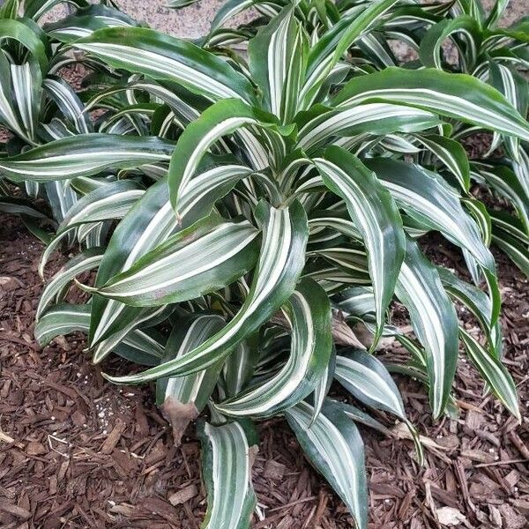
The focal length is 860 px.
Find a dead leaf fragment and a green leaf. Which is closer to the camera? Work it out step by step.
Dead leaf fragment: pixel (178, 416), depth ≈ 95.5 cm
Green leaf: pixel (258, 296), depth ≈ 76.5 cm
Compare the depths: 76.5 < 95.5
Closer to the camera: green leaf
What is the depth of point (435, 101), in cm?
74.0
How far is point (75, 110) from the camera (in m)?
1.190
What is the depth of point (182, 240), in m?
0.786
